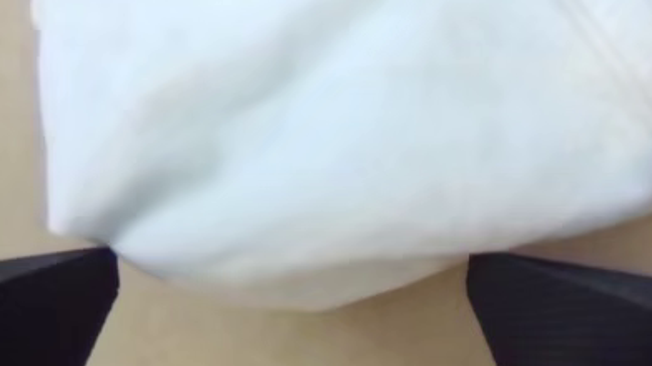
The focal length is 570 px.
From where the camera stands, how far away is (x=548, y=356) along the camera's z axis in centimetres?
8.3

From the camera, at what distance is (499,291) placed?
99 mm

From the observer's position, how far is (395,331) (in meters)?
0.143

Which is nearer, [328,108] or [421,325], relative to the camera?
[328,108]

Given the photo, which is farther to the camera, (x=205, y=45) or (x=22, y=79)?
(x=22, y=79)

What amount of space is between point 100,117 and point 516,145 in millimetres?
76

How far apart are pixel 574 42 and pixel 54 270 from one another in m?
0.087

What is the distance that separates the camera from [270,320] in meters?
0.155

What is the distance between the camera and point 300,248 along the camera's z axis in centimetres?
9.1

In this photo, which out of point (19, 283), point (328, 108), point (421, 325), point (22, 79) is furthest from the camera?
point (22, 79)

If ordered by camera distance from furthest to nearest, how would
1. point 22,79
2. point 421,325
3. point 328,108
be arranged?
point 22,79, point 421,325, point 328,108

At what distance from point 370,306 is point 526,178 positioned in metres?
0.071

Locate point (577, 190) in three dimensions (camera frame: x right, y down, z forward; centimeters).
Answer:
(3.9, 0.2, 8.2)

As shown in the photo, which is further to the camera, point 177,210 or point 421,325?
point 421,325

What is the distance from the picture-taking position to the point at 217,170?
0.323ft

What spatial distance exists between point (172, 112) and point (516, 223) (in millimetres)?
62

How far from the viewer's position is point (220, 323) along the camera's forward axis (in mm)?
161

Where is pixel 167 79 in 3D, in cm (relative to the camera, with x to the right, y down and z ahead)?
(-2.9, -1.9, 10.1)

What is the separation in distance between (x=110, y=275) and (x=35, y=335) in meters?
0.026

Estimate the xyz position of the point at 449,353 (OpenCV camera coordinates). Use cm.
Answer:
(3.2, 4.4, 13.9)

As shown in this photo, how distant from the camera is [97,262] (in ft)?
0.313

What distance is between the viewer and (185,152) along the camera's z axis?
10.0 centimetres
